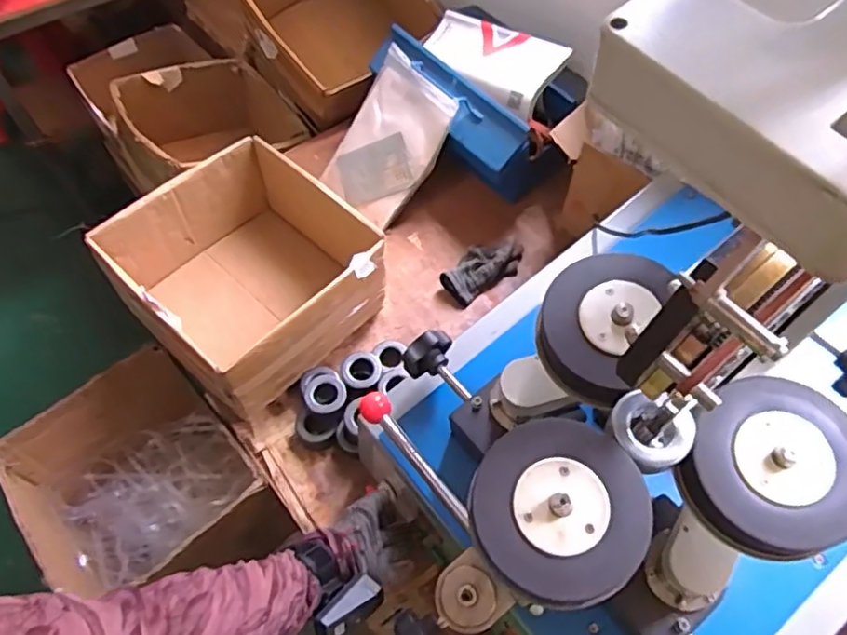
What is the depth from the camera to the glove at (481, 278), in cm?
107.6
